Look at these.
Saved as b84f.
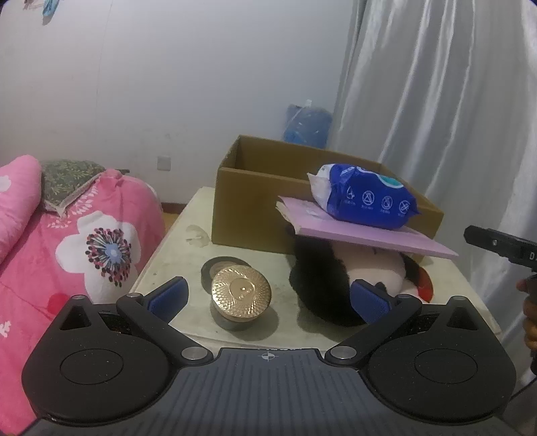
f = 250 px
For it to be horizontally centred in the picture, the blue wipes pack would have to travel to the left.
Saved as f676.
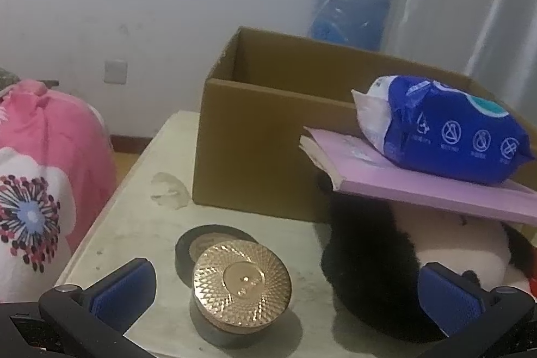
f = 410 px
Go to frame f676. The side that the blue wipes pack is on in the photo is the right.
